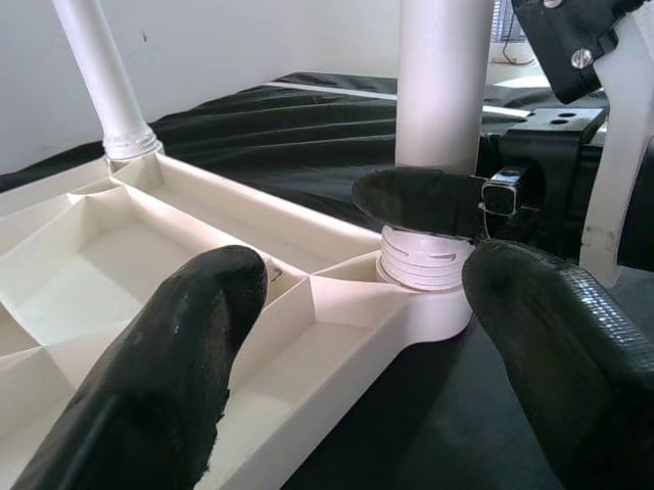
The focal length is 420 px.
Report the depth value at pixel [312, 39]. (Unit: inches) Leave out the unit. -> 33.5
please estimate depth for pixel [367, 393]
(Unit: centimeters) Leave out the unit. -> 21.4
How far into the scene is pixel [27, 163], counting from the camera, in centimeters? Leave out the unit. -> 51.4
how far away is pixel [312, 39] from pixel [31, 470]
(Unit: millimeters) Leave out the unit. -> 915
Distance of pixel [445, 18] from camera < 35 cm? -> Yes.
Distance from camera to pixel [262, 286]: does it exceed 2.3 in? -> Yes.
